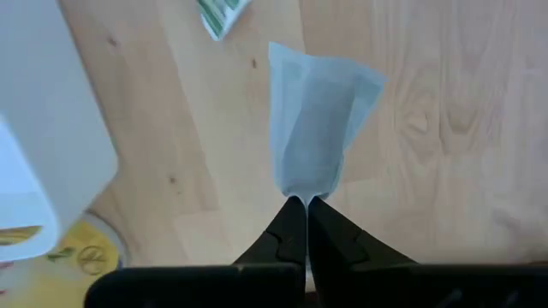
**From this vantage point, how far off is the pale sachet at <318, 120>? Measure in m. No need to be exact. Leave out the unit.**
0.10

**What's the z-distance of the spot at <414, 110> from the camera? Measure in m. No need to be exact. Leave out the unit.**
0.21

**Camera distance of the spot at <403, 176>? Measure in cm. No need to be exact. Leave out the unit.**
23

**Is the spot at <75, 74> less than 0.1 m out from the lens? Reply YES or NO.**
NO

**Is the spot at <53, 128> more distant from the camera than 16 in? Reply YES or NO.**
NO

